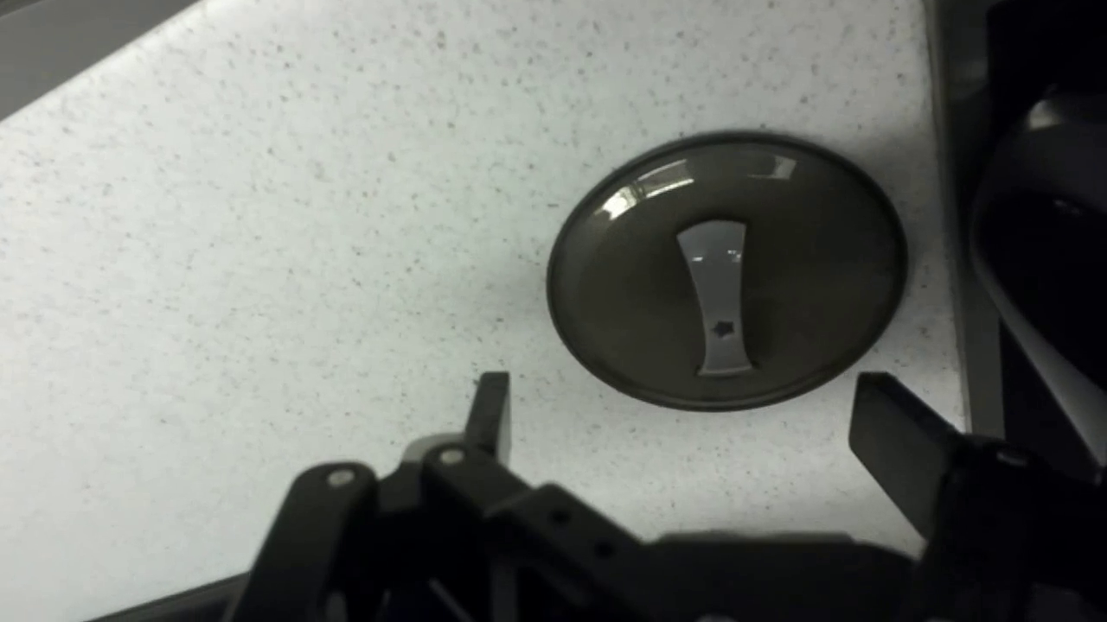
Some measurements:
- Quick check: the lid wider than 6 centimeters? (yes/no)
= Yes.
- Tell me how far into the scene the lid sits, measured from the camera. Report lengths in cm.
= 19.2
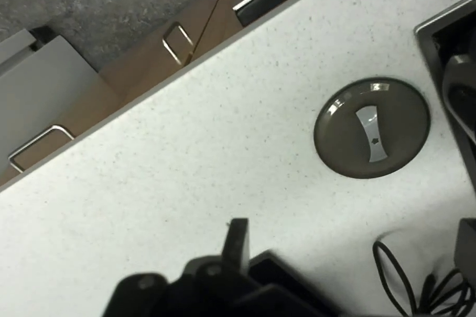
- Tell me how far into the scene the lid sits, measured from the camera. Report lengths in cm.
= 37.3
